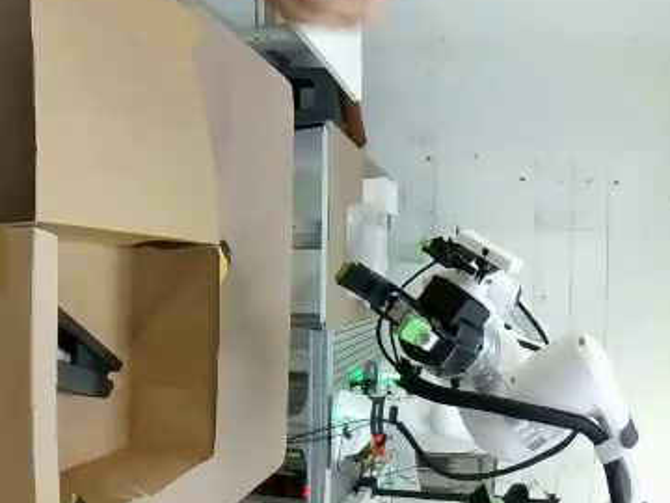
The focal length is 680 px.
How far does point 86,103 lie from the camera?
1.229 ft

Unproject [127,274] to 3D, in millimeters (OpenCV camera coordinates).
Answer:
(-178, 19, 561)

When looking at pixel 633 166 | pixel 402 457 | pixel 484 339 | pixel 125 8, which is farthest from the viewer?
pixel 633 166

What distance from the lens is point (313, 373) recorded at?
197.6cm

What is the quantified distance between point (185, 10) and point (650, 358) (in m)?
3.102

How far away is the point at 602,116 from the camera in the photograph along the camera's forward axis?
3.058 meters

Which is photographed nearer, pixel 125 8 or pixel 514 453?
pixel 125 8

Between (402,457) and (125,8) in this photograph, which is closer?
(125,8)

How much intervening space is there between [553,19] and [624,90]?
535mm

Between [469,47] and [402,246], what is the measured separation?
1.035 metres

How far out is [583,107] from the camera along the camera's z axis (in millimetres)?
3076

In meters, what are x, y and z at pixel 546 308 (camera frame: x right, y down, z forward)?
(1.029, 0.258, 3.163)

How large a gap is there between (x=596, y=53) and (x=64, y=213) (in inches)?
125.85

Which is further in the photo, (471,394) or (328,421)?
(328,421)

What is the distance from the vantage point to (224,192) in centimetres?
77.7

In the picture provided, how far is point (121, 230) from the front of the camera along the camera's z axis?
0.404 m

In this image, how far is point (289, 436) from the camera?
196.1 cm

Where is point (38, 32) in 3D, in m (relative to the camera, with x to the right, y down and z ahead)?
(-0.158, -0.123, 0.331)

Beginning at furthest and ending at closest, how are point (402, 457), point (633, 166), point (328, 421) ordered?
1. point (633, 166)
2. point (402, 457)
3. point (328, 421)

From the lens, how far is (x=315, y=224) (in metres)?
1.912

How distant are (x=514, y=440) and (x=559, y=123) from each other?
2.653m

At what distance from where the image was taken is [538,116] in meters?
3.125

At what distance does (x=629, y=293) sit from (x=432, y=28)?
1.553 m
